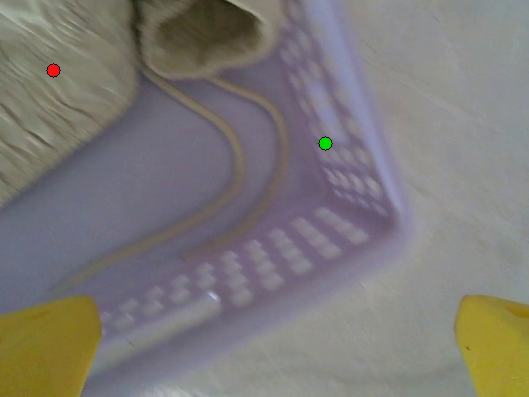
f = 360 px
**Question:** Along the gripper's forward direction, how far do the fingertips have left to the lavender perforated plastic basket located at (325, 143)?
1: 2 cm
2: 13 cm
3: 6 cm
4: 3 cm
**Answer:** 2

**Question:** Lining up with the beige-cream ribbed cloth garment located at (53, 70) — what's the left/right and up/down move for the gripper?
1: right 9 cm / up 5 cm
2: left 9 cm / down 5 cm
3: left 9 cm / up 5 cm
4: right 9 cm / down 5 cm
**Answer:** 3

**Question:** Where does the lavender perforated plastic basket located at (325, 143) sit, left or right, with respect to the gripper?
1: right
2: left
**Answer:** 1

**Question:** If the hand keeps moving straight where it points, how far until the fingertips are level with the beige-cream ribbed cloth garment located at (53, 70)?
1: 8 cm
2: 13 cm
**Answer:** 1

